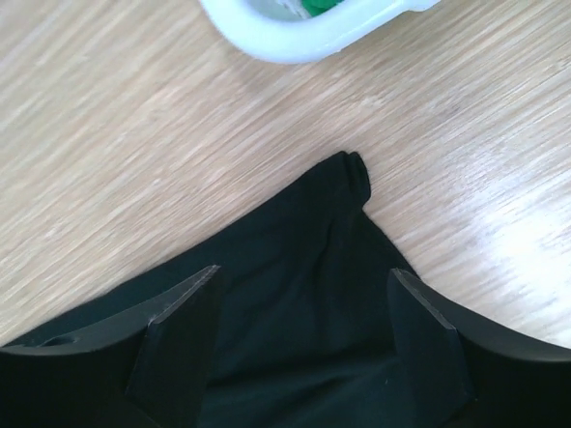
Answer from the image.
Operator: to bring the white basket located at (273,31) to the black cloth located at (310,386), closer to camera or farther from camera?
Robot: Farther
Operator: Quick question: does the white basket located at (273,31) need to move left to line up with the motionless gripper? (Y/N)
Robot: N
